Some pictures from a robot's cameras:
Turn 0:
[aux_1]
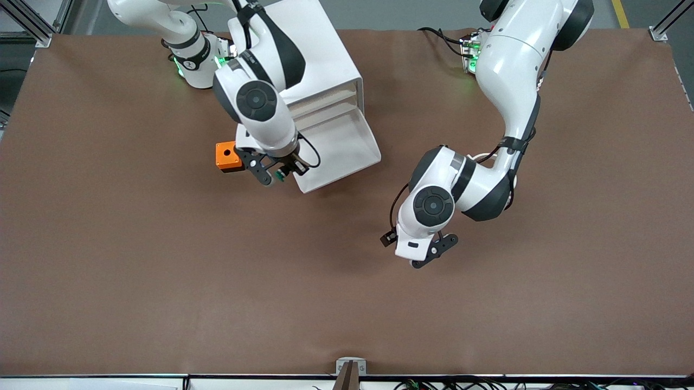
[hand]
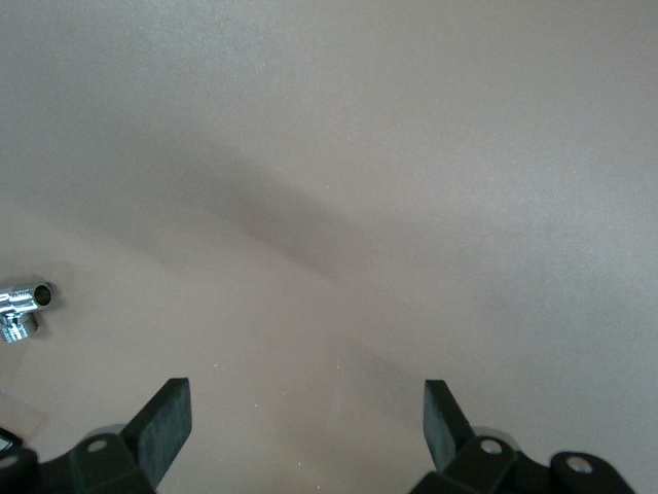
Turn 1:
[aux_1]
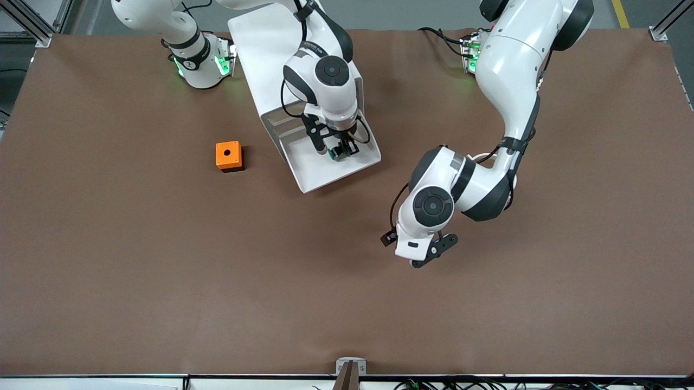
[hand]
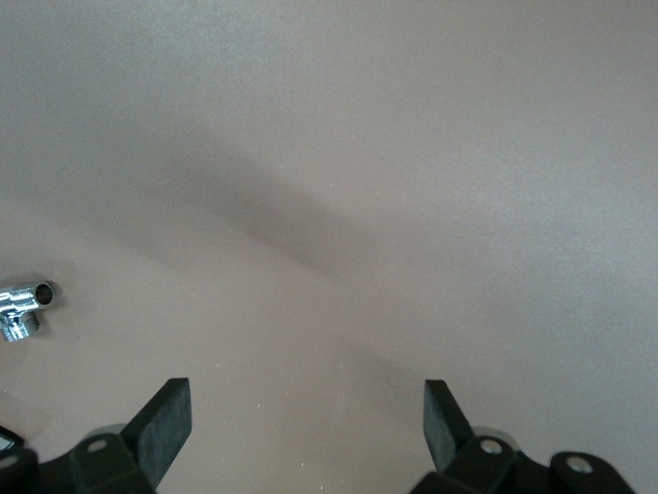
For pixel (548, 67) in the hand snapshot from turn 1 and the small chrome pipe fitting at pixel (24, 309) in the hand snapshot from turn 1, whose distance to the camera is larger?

The more distant is the small chrome pipe fitting at pixel (24, 309) in the hand snapshot from turn 1.

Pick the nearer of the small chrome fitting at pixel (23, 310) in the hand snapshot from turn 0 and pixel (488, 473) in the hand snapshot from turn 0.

Going with pixel (488, 473) in the hand snapshot from turn 0.

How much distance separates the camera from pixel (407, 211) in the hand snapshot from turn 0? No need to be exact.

The camera is 245 millimeters from pixel (407, 211) in the hand snapshot from turn 0.

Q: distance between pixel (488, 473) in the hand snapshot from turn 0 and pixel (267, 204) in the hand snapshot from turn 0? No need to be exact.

It's about 193 millimeters.

